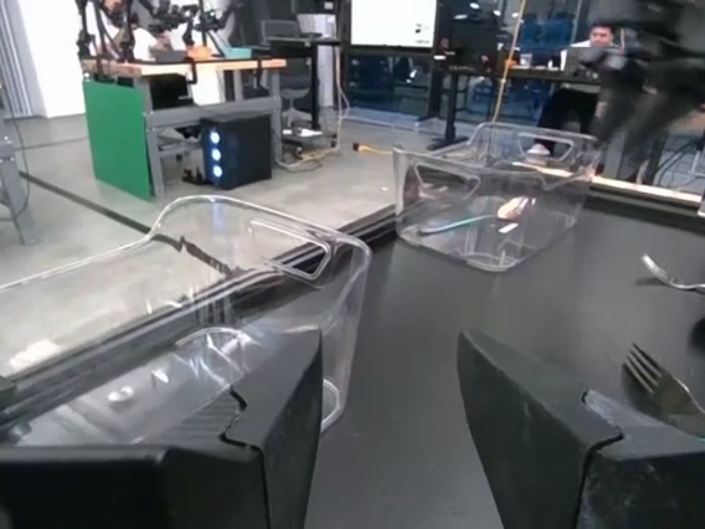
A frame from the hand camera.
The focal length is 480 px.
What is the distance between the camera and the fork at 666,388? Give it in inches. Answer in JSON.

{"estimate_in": 12.9}

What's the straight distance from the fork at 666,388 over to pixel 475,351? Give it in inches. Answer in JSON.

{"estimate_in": 12.2}

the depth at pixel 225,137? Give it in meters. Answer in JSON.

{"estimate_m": 3.110}

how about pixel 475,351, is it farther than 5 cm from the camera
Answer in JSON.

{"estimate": true}

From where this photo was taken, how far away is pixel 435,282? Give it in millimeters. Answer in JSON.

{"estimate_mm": 469}

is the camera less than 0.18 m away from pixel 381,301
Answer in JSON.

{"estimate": false}

